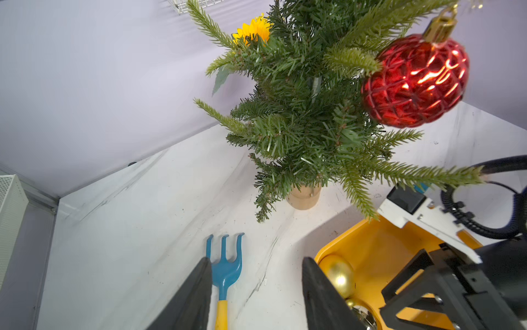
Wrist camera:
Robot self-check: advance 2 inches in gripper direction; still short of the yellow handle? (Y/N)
Y.
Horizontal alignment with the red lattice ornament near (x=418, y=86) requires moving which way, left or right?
right
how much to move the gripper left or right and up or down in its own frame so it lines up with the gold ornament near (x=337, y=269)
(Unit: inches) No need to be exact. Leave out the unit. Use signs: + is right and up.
+5, -7
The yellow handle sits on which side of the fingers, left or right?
left
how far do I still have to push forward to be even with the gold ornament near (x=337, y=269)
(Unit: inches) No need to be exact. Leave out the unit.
5
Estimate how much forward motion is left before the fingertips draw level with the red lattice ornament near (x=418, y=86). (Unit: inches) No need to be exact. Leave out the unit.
2
